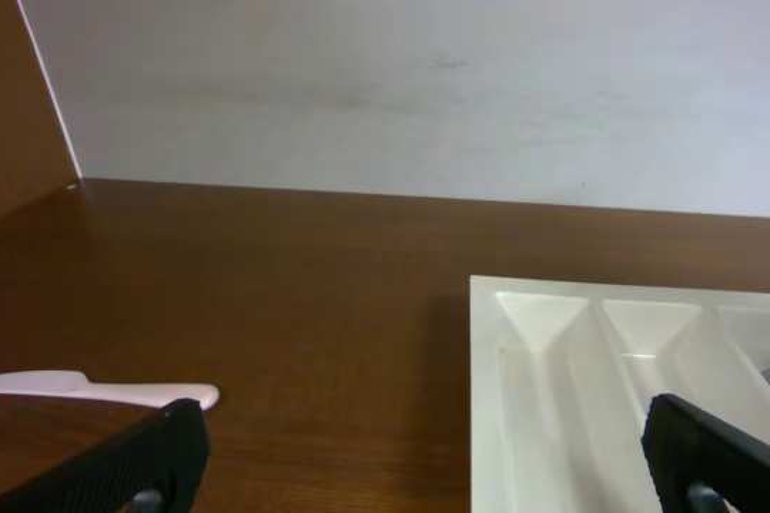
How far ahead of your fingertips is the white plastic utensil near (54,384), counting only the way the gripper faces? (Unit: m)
Approximately 0.177 m.
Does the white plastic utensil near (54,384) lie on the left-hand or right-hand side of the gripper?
It's left for the white plastic utensil near (54,384).
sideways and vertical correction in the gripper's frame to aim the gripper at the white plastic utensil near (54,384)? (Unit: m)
Go 0.262 m left and 0.148 m down.
